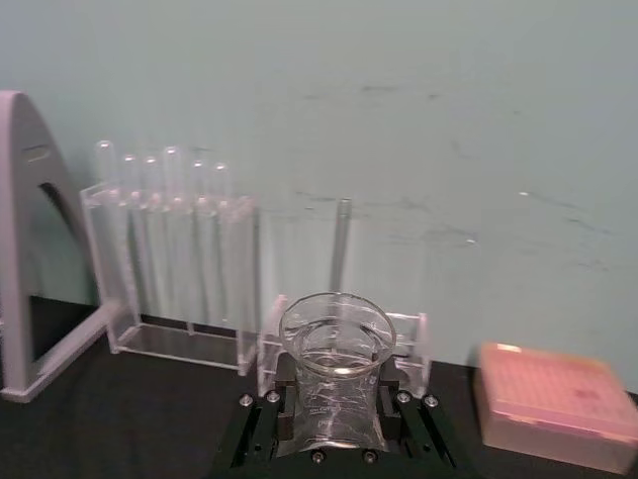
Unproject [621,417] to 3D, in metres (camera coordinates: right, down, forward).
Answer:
(0.244, 0.144, 0.320)

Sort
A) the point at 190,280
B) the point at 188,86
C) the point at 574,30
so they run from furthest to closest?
1. the point at 190,280
2. the point at 188,86
3. the point at 574,30

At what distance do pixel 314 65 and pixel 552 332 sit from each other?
35.8cm

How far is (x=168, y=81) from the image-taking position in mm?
385

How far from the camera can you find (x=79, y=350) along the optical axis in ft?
1.404

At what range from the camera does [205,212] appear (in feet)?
1.209

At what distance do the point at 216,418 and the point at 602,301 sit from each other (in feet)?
1.269

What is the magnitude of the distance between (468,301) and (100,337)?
16.37 inches

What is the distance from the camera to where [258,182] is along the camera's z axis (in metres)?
0.408

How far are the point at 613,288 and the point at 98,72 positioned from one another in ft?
1.804

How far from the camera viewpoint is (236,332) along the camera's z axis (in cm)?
48.3

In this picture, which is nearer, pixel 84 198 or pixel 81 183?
pixel 84 198

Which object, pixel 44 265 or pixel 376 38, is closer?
pixel 376 38

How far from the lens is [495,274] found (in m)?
0.397

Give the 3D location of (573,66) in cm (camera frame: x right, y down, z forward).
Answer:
(20.3, -13.8, 31.5)

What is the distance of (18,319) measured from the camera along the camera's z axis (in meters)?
0.354

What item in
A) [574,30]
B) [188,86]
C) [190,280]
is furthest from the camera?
[190,280]

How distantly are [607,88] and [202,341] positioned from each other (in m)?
0.458

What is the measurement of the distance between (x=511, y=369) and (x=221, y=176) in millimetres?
319

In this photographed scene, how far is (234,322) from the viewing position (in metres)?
0.487

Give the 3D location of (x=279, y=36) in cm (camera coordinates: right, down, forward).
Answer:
(-3.5, -17.9, 34.9)

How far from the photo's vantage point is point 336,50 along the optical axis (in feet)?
1.129
